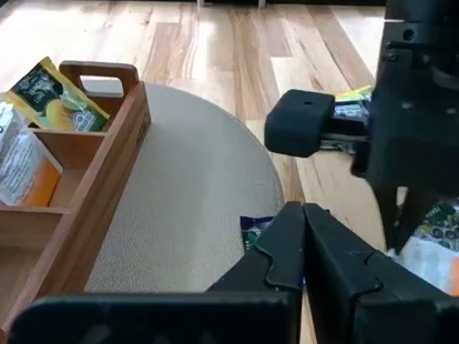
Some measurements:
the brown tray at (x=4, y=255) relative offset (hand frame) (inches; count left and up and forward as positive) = 7.7, -3.5, 4.3
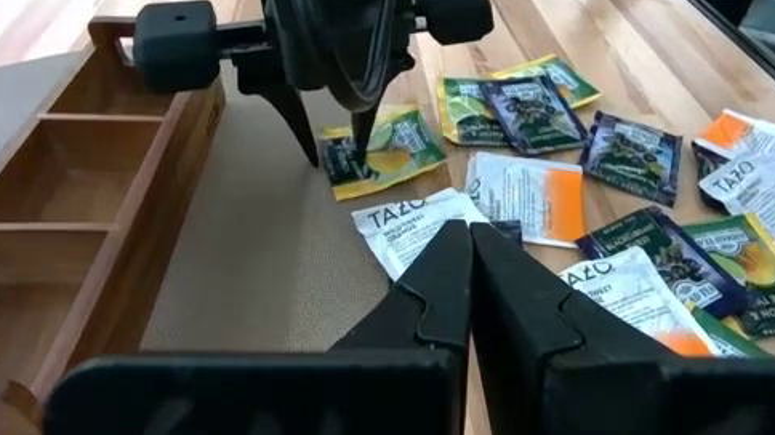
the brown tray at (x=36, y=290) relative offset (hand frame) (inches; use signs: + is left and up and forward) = 7.8, -3.4, 4.4
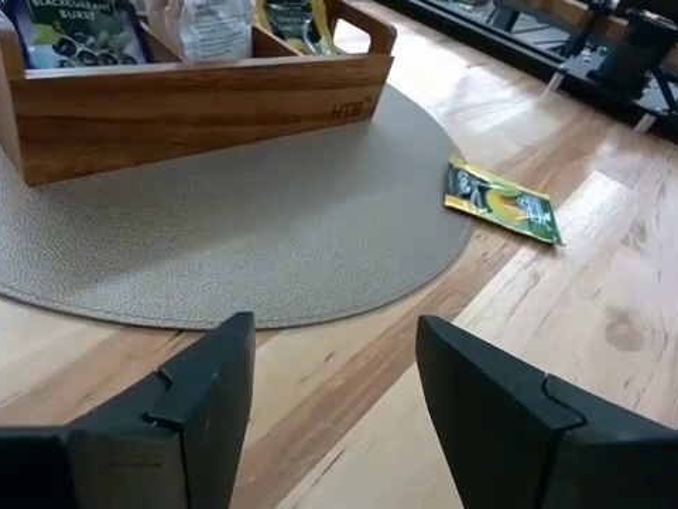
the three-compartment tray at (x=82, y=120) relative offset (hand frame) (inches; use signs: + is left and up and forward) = 4.3, 1.7, 4.5
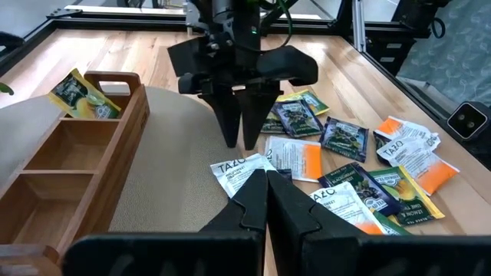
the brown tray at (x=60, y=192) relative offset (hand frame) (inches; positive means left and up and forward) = 7.4, -2.8, 4.2
